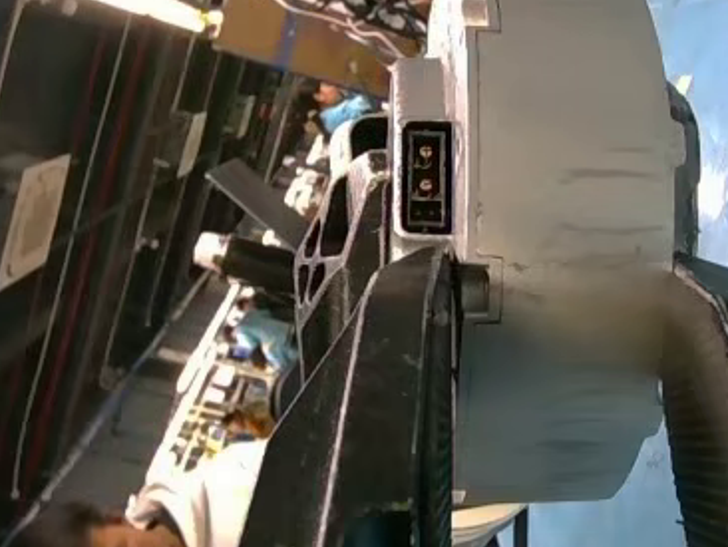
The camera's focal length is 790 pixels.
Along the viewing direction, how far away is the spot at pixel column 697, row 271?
Its depth is about 8.5 cm.

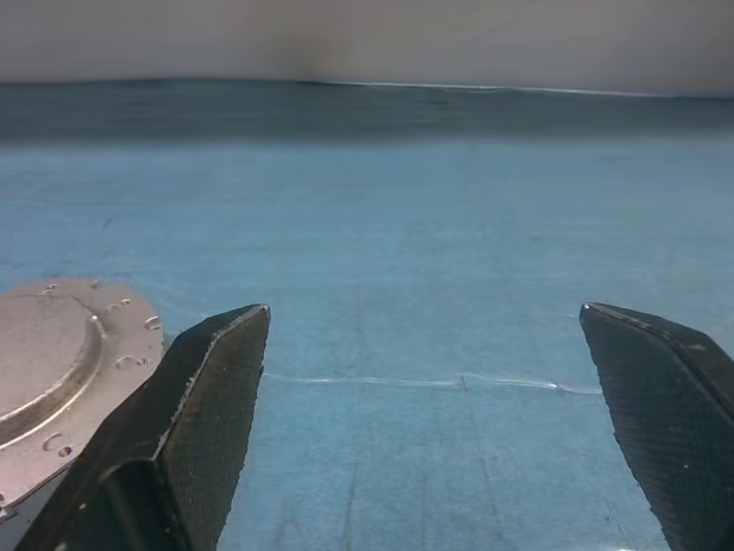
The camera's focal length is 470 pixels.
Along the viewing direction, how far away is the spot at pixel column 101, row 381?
Its depth is about 15.5 cm.

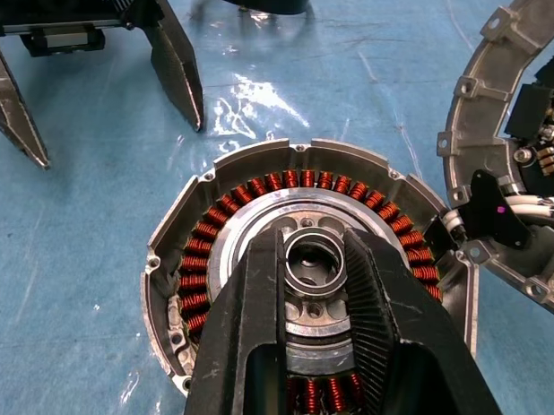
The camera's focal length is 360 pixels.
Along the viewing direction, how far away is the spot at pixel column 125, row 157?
Its depth is about 16.1 cm.

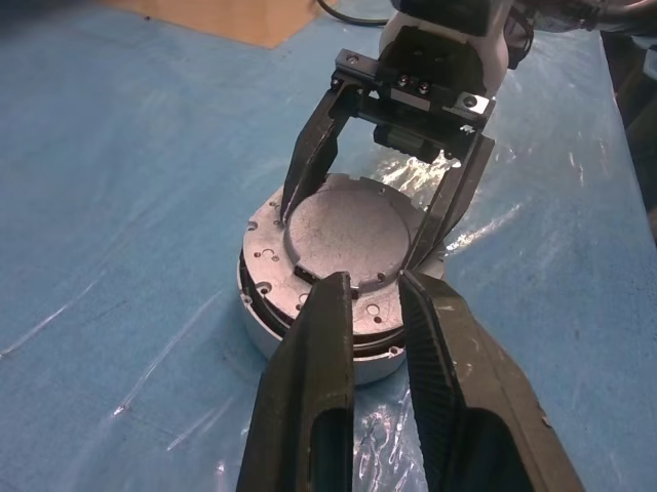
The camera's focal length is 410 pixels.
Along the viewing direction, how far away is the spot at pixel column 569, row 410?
Its depth is about 18.1 cm.

